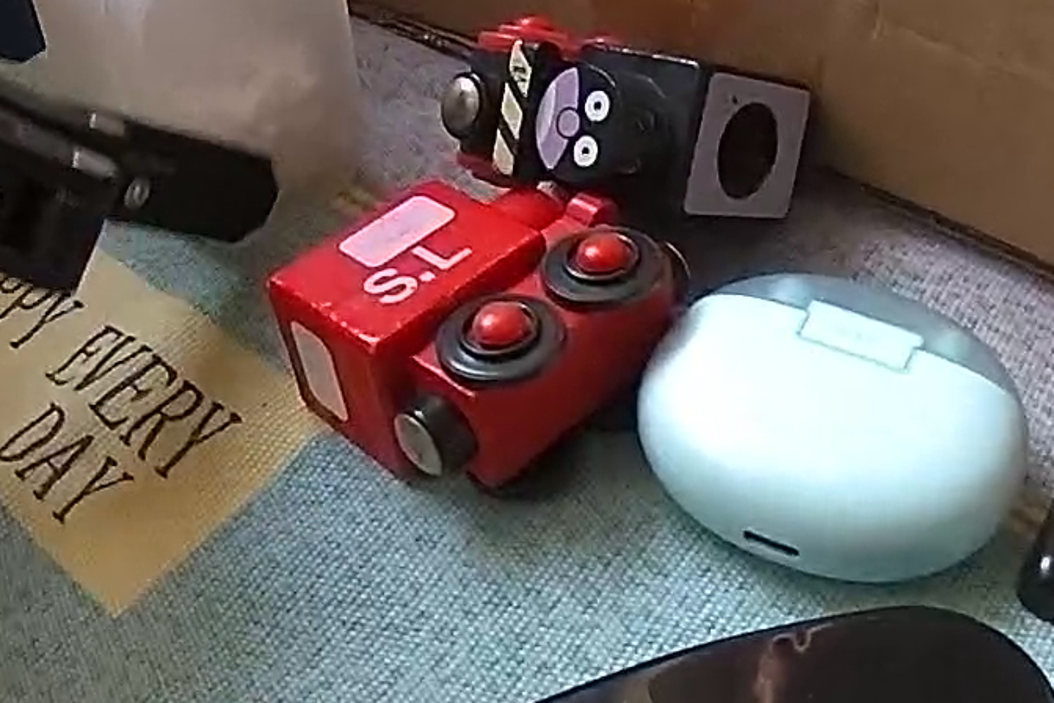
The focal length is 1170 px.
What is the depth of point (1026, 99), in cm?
18.7
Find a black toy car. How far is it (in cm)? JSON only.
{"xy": [599, 118], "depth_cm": 18.2}
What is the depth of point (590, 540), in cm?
17.5
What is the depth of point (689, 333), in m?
0.175
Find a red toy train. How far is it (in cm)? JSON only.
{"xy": [474, 346], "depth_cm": 16.1}
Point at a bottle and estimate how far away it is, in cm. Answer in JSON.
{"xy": [192, 16], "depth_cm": 17.8}
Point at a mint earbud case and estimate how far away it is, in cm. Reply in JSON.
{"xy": [835, 408], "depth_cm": 16.5}
